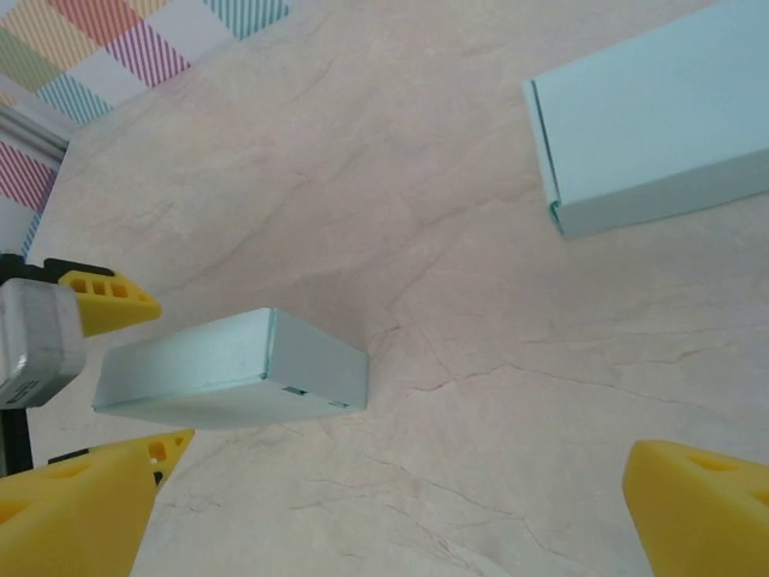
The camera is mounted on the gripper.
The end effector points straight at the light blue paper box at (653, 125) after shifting 14.7 centimetres to the right and 4.0 centimetres up.
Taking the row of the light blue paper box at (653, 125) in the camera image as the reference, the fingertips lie below it.
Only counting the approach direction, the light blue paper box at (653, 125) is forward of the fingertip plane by 20.2 centimetres.
